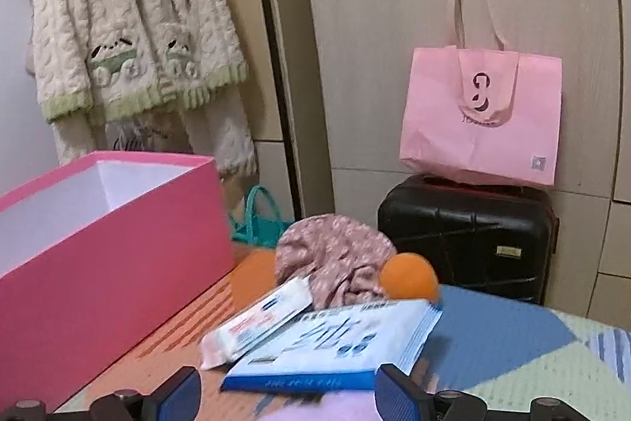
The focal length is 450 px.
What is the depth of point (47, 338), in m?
0.273
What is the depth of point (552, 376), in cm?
25.5
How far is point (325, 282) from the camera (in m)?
0.324
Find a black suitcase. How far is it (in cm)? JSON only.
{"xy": [484, 239], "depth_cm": 76.6}
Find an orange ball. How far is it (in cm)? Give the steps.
Location: (407, 276)
Endpoints: (380, 273), (437, 280)
Size in pixels = √((437 - 380)² + (280 - 273)²) = 57 px
Actual size ≈ 4.2 cm
Distance = focal length · actual size / size in pixels = 450 · 4.2 / 57 = 33.2 cm
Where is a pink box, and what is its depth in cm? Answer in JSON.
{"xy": [22, 298], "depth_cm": 25.1}
